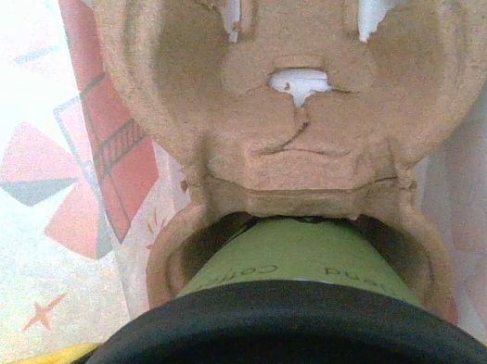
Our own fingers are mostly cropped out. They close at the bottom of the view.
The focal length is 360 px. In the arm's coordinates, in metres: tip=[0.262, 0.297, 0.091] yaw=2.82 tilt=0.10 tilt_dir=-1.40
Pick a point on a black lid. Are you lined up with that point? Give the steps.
Black lid: at (262, 361)
Where the gripper would land: (295, 237)
Offset right in the picture ~ -0.003 m
Offset up in the picture ~ 0.024 m (measured parallel to the ground, though from here the point appears below the landing spot)
Picture right, in the arm's axes = (cos(yaw), sin(yaw)) = (cos(2.82), sin(2.82)) = (-0.949, 0.316)
Picture up, in the arm's axes = (-sin(yaw), cos(yaw)) = (-0.316, -0.949)
Move = offset right * picture right + offset up * picture up = -0.003 * (-0.949, 0.316) + 0.024 * (-0.316, -0.949) = (-0.005, -0.024) m
New position = tip + move = (0.262, 0.297) + (-0.005, -0.024) = (0.257, 0.273) m
Length of the move = sqrt((-0.005)**2 + (-0.024)**2) = 0.025 m
Lined up (within 0.02 m)? 0.025 >= 0.02, so no
